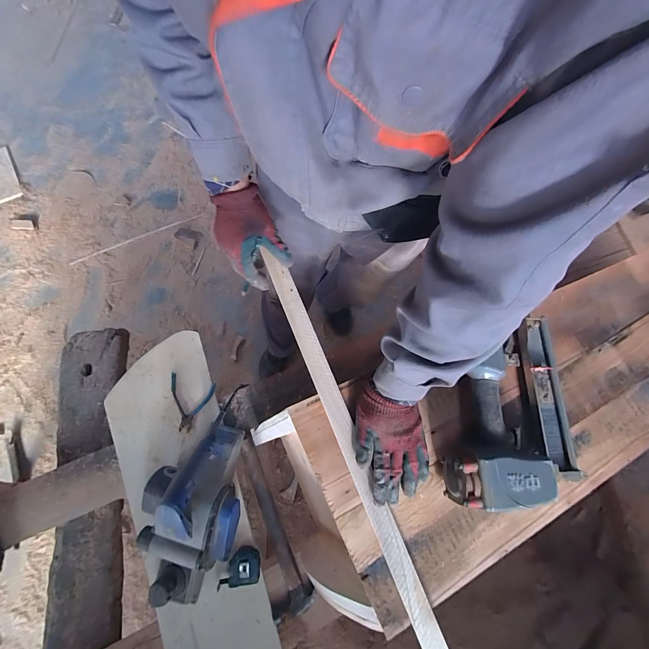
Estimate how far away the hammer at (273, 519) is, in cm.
67.1
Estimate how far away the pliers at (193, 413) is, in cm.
71.5
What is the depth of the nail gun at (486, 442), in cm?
48.8
